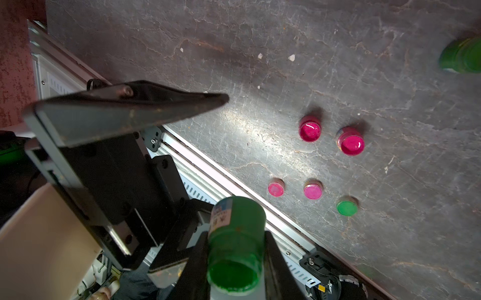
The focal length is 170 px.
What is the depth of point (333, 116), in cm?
26.2
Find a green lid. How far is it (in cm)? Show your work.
Position in the image: (348, 203)
Edge pixels: (347, 196), (347, 216)
Size in pixels = 216 - 196 = 20 px
Real size: about 3.4 cm
Distance from the camera = focal length * real size / size in pixels = 170 * 3.4 / 20 = 28.9 cm
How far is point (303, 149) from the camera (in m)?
0.297
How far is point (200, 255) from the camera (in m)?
0.076
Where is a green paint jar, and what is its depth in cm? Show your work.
Position in the image: (238, 216)
Edge pixels: (209, 244), (263, 247)
Size in pixels = sqrt((263 - 209)^2 + (247 - 244)^2) = 54 px
Real size: about 2.6 cm
Distance from the camera = focal length * real size / size in pixels = 170 * 2.6 / 54 = 8.2 cm
